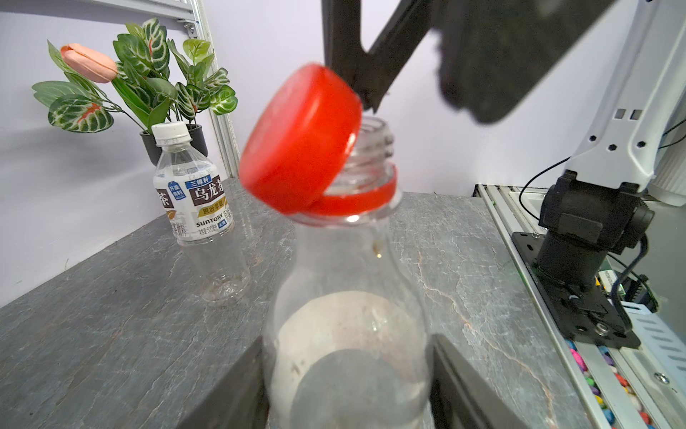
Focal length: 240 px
fingertip distance (the short bottle @ (194, 195)): 0.228 meters
end effector approach offset of the white cap @ (170, 133): 0.179 meters
L/R offset from the gripper to the white cap @ (170, 133): Left by 0.172 meters
wrist cam up-down from the gripper's centerline to the white cap @ (170, 133): Up by 0.046 meters
